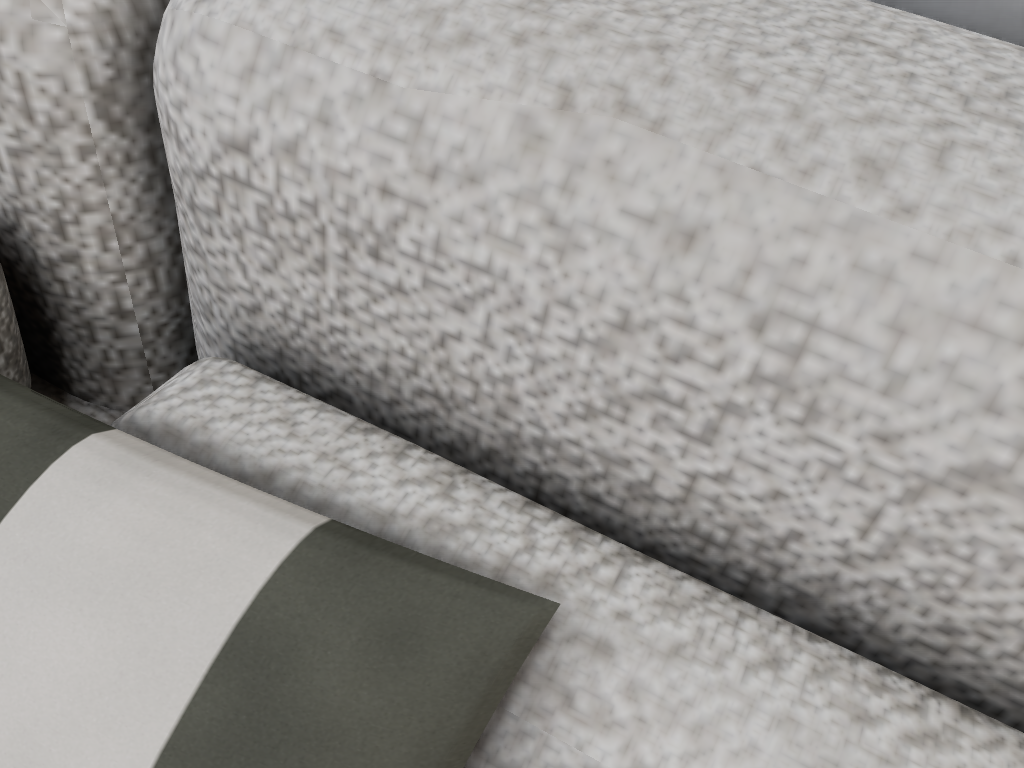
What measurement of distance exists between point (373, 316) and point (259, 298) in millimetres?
72

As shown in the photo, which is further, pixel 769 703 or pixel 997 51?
pixel 997 51

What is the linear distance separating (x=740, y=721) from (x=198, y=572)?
0.691 ft

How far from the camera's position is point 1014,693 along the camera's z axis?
358 mm

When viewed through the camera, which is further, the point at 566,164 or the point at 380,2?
the point at 380,2

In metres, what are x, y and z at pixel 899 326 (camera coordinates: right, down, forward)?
(0.136, -0.020, 0.307)

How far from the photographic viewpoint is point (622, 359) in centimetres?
35.2

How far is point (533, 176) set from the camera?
0.338 meters

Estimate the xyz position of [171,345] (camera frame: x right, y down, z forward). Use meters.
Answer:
(-0.228, -0.026, 0.584)

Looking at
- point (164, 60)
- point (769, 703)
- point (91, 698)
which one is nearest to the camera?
point (91, 698)

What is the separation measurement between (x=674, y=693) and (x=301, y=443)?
0.194 metres

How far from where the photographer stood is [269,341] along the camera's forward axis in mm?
456

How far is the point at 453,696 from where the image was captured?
30.9 cm

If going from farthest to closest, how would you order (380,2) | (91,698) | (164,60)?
1. (164,60)
2. (380,2)
3. (91,698)

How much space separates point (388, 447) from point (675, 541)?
139mm

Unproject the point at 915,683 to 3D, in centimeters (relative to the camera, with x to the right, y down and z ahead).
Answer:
(16.3, 12.1, 35.2)

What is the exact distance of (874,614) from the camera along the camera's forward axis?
0.368m

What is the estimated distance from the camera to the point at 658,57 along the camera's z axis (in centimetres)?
33.7

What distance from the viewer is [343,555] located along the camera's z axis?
0.322m

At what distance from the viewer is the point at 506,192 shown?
34.3cm

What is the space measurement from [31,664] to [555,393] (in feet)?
0.731

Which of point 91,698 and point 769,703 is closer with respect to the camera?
point 91,698

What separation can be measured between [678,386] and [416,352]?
0.126 metres
